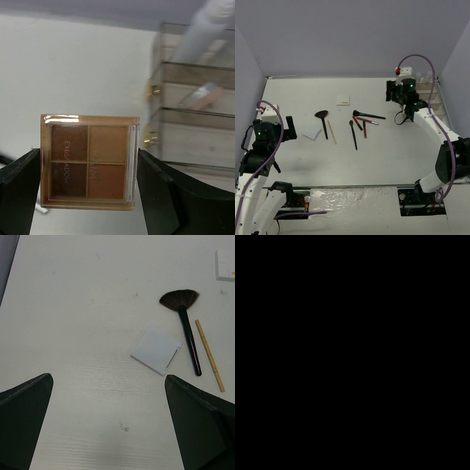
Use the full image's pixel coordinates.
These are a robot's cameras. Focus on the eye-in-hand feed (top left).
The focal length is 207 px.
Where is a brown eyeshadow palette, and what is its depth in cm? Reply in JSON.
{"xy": [89, 161], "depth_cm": 14.9}
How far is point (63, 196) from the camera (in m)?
0.15
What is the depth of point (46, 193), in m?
0.15
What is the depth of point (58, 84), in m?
0.39
